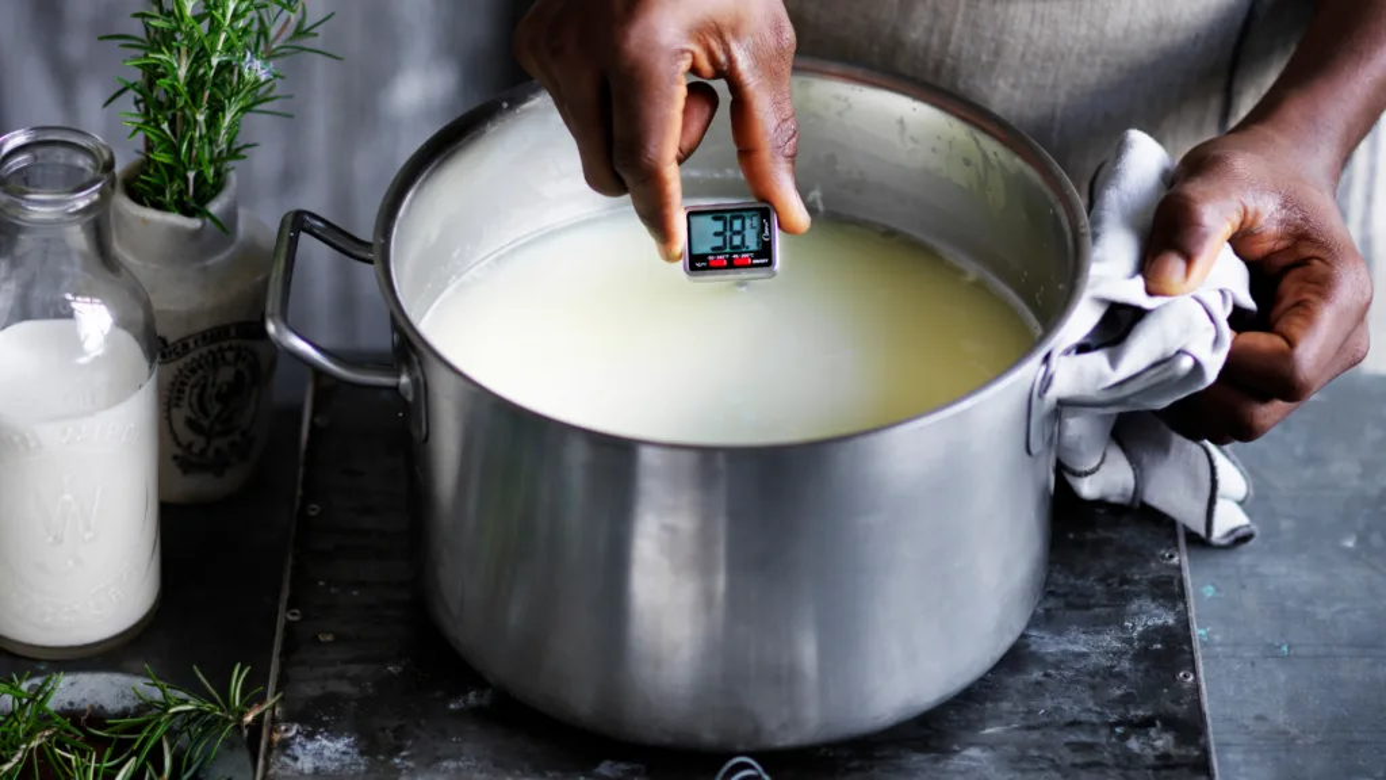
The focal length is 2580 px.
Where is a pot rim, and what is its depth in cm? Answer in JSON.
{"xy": [811, 68], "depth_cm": 108.6}
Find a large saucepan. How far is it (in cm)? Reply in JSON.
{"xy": [731, 527], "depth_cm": 90.1}
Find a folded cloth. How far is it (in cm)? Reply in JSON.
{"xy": [1143, 347], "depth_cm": 99.5}
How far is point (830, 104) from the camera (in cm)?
110.5
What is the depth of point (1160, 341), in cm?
99.7
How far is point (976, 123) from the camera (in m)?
1.06
